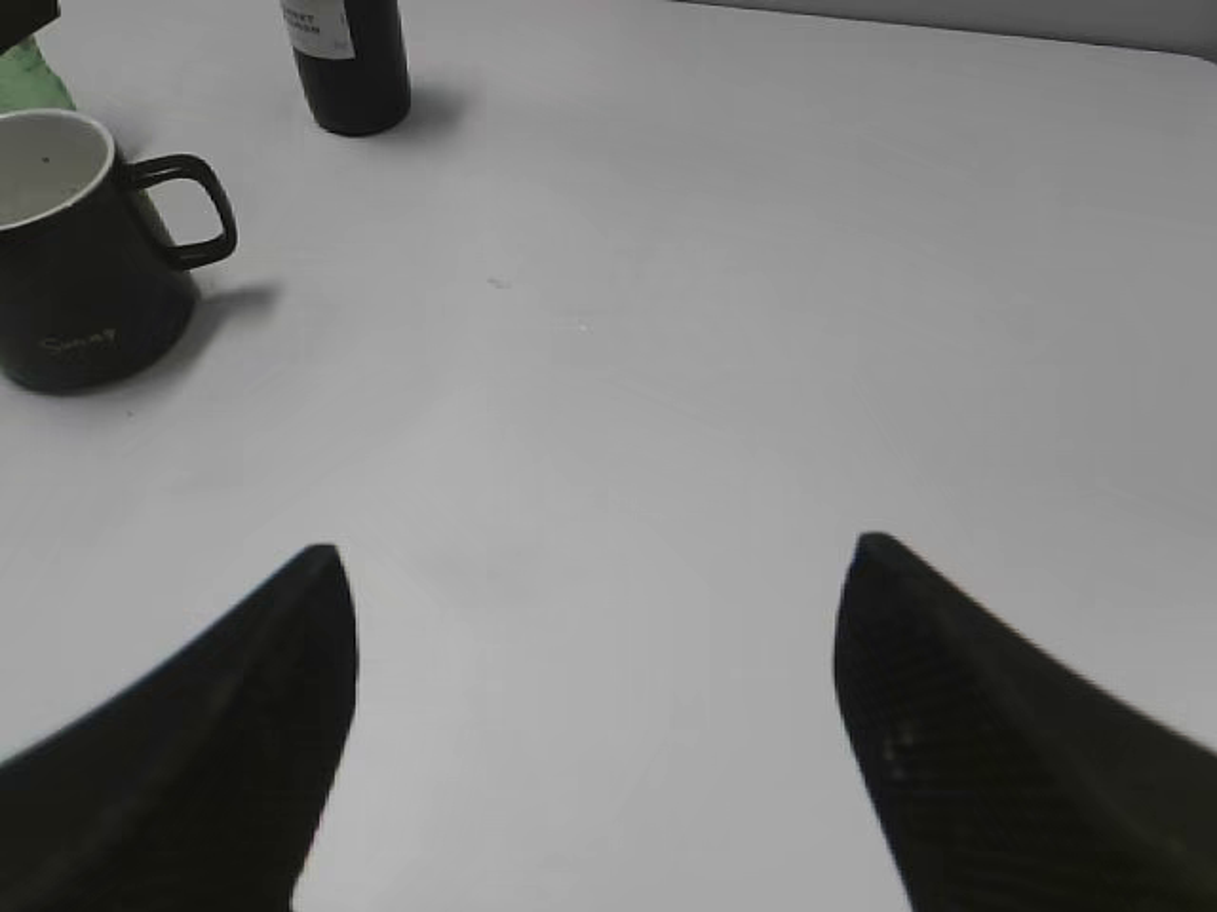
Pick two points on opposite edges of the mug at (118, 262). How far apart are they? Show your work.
Physical size ≈ 9.8 cm
Endpoints: (118, 147), (118, 380)
Size in pixels = 380 − 147 = 233 px
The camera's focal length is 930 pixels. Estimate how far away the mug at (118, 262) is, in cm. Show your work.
Depth = focal length × physical size ÷ size in pixels = 930 × 9.8 ÷ 233 = 39.1 cm
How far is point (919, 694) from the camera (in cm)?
9.8
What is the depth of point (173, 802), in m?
0.071
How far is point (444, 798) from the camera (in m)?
0.302
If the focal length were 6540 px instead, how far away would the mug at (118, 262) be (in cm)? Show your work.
Depth = focal length × physical size ÷ size in pixels = 6540 × 9.8 ÷ 233 = 275.1 cm
